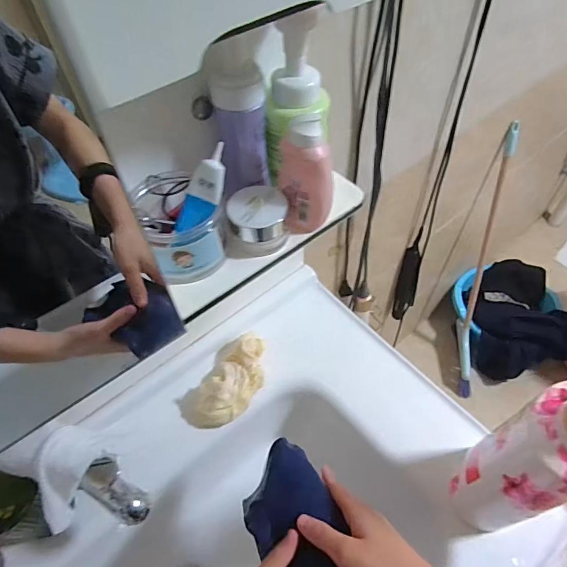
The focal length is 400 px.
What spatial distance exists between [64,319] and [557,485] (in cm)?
68.4

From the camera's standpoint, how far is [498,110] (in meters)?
0.84

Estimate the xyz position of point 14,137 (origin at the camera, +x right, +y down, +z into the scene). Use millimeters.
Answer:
(-356, -193, 535)

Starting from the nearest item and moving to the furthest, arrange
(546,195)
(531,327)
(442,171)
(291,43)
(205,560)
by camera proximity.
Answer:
(291,43)
(205,560)
(442,171)
(531,327)
(546,195)

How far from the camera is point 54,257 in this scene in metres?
0.67

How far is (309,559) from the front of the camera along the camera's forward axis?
13.70 inches

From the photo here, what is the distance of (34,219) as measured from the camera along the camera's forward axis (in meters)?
0.61

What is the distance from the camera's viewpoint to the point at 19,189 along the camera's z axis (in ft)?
1.89

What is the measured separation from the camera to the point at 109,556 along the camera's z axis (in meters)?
0.51

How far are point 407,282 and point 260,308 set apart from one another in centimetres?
54.5

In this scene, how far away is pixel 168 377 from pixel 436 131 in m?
0.61

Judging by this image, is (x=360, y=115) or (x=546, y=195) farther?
(x=546, y=195)

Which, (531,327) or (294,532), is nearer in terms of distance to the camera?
(294,532)

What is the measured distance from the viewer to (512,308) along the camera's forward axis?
1.38m

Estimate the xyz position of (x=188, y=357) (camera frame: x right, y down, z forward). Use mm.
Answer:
(-137, 107, 582)

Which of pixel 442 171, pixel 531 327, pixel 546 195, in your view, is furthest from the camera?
pixel 546 195

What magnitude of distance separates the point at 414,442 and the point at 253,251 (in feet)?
1.15

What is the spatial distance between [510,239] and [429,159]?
1.40 m

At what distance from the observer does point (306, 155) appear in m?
0.34

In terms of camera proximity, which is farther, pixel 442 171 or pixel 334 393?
pixel 442 171

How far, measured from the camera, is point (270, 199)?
385 millimetres

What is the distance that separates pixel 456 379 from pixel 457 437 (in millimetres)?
1027

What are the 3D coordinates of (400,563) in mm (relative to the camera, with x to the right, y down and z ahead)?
(86, 206, 298)
